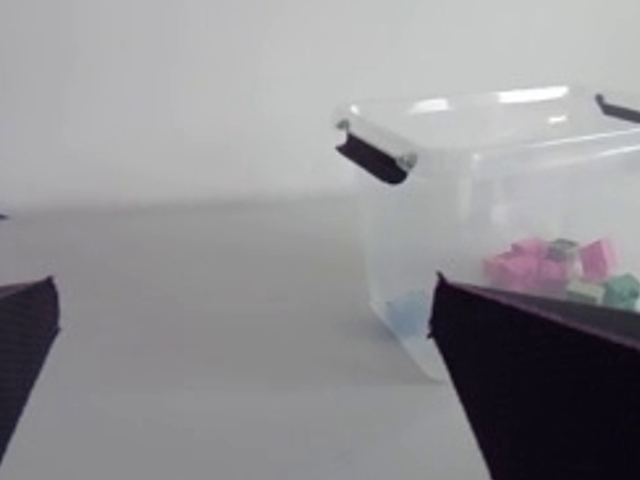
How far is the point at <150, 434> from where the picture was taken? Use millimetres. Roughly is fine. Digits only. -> 376
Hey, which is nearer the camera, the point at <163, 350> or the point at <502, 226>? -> point at <502, 226>
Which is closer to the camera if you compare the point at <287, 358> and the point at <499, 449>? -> point at <499, 449>
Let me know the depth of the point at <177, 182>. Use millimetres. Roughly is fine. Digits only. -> 796
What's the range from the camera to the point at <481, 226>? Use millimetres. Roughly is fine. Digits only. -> 369
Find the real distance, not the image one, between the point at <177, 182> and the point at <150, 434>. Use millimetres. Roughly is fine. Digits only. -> 478
